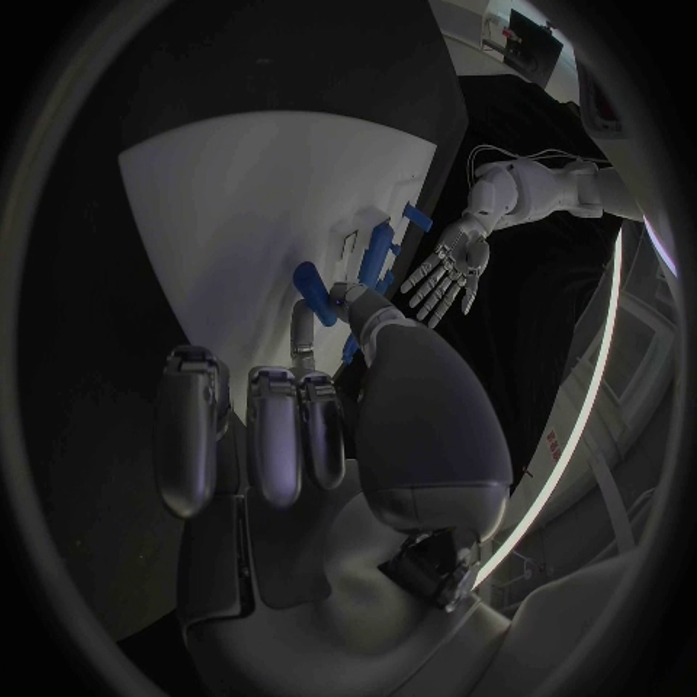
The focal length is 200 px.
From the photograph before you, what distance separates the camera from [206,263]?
0.221 feet

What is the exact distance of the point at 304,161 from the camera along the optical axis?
0.267 ft

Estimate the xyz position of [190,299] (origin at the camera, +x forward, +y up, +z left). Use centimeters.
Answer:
(6.8, 1.6, 6.5)

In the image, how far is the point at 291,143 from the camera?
0.069 meters

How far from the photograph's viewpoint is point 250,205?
2.81 inches

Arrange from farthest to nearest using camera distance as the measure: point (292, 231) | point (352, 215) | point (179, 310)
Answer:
point (352, 215) > point (292, 231) > point (179, 310)

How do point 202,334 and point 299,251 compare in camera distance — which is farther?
point 299,251

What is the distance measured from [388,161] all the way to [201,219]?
168 mm

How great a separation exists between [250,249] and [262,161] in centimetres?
3.4

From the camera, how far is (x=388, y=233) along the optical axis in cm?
16.3

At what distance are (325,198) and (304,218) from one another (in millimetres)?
20

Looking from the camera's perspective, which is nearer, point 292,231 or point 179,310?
point 179,310

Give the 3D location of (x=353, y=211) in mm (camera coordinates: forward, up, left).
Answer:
(148, 91, -9)

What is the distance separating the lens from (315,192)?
0.102m

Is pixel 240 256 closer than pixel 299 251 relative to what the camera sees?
Yes

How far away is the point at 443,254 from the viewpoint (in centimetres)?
33.4

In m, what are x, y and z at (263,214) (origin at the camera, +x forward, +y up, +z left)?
(0.080, 0.051, 0.038)

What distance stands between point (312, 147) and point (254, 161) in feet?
0.117

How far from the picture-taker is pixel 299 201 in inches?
3.76

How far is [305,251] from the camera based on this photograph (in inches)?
4.93

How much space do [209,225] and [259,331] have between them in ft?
0.240

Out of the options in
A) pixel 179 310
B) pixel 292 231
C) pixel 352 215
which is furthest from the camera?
pixel 352 215

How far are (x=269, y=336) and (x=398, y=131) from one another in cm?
18.5
